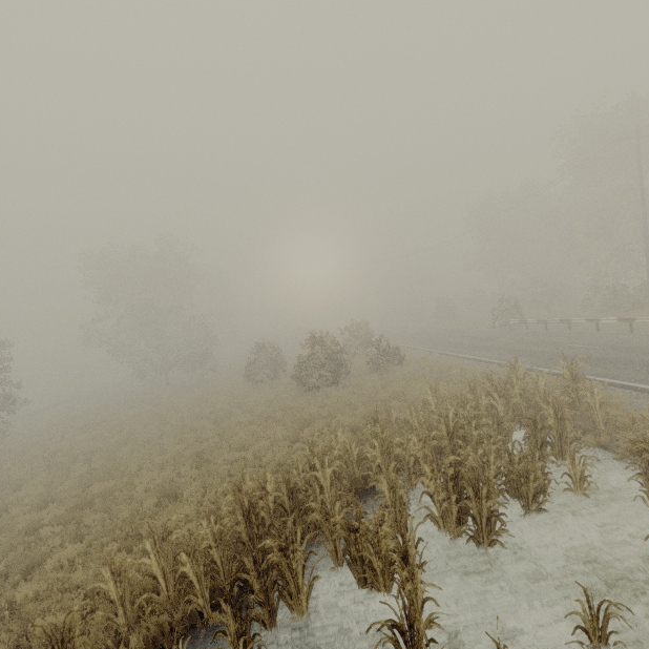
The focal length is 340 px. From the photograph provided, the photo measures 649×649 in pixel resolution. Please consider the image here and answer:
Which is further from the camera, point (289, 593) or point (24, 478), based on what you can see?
point (24, 478)

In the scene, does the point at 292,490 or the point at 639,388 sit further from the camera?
the point at 639,388

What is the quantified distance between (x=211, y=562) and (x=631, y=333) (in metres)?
22.4

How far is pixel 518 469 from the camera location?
747 cm

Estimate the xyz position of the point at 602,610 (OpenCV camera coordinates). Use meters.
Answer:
(4.38, 4.51, 5.29)

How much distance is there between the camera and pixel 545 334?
73.3 feet

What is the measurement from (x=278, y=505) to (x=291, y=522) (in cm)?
182

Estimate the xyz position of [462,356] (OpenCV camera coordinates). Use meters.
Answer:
(9.03, 2.12, 21.86)

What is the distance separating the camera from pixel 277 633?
19.1 feet

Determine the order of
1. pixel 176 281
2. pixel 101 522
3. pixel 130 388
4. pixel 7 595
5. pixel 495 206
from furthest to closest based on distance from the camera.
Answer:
pixel 130 388, pixel 495 206, pixel 176 281, pixel 101 522, pixel 7 595

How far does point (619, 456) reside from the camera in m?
8.15

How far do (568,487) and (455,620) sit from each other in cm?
458

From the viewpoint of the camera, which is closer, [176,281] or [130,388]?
[176,281]

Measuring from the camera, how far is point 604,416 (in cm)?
923

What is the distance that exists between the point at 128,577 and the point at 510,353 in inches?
775

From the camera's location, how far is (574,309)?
1148 inches

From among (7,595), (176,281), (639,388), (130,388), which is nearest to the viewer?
(7,595)

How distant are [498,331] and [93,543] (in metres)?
28.4

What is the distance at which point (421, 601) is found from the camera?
5.14m

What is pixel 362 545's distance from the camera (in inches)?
239

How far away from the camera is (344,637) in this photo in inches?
219
